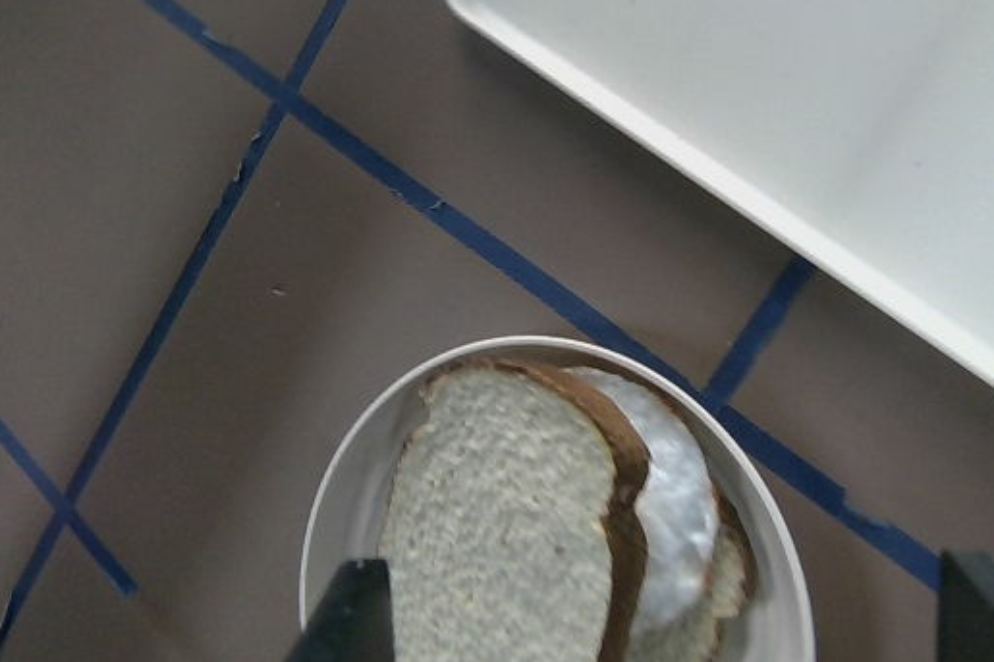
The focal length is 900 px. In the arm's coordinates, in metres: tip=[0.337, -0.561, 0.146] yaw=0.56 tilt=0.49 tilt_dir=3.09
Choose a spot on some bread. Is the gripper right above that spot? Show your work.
Bread: at (514, 535)
Where the gripper would land: (819, 489)
Error right in the picture ≈ -0.092 m
Error up in the picture ≈ -0.013 m
Picture right, in the arm's axes = (cos(yaw), sin(yaw)) = (cos(0.56), sin(0.56)) = (0.847, 0.531)
Picture up, in the arm's axes = (-sin(yaw), cos(yaw)) = (-0.531, 0.847)
Move = error right · picture right + error up · picture up = -0.092 · (0.847, 0.531) + (-0.013) · (-0.531, 0.847) = (-0.071, -0.060) m
Goal = tip + move = (0.337, -0.561) + (-0.071, -0.060) = (0.266, -0.621) m
Distance to move = √((-0.071)² + (-0.060)²) = 0.093 m
Lined up (within 0.02 m)? 0.093 ≥ 0.02, so no
